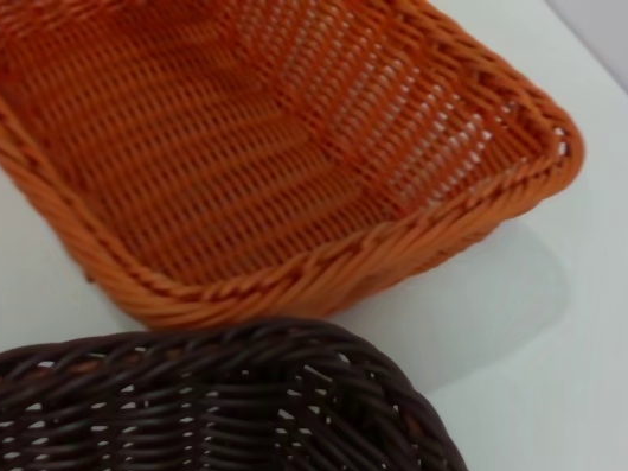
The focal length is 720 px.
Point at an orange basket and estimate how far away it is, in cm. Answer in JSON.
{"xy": [235, 159], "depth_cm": 35.8}
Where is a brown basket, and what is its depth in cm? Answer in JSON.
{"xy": [271, 444], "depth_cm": 22.3}
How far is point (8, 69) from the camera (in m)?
0.374
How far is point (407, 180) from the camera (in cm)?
34.5
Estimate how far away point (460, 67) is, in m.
0.316
